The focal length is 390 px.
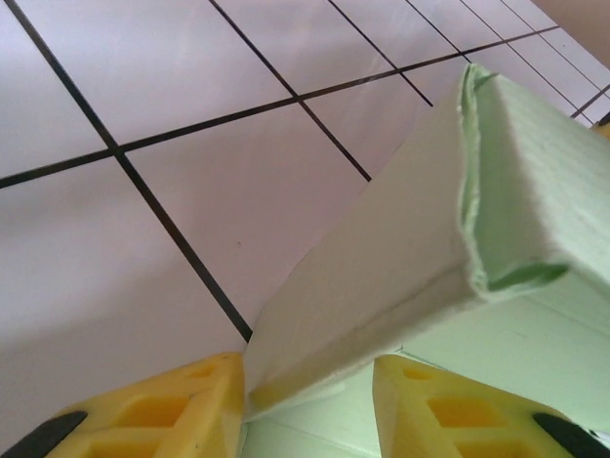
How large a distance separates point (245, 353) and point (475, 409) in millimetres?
73

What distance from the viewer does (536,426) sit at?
61mm

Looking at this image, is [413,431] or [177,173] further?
[177,173]

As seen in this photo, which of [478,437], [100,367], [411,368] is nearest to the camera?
[478,437]

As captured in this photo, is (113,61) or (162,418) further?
(113,61)

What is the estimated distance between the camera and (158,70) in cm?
17.8

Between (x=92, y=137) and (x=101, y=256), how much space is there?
5.1 centimetres

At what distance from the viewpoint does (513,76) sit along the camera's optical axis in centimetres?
35.1

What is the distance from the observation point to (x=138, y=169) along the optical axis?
0.482 ft

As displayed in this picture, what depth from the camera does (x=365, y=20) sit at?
0.290 m

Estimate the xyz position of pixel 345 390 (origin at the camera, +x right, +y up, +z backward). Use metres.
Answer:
(0.014, -0.056, -0.133)

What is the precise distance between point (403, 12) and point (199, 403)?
352mm

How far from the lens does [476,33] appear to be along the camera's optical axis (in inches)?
14.59

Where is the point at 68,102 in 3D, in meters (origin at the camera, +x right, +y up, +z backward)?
(-0.093, 0.050, -0.150)

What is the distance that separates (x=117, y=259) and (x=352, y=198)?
0.348 ft

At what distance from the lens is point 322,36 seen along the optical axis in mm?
252

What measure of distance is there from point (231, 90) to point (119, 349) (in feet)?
0.431

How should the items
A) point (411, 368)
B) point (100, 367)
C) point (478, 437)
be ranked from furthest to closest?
point (100, 367)
point (411, 368)
point (478, 437)

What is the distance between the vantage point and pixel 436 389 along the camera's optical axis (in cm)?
7.3

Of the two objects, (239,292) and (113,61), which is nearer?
(239,292)

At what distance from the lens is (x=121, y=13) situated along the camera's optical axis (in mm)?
188

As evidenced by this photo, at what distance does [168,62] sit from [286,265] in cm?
11.5

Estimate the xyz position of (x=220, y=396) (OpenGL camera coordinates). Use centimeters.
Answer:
(-1.6, -3.1, -7.1)
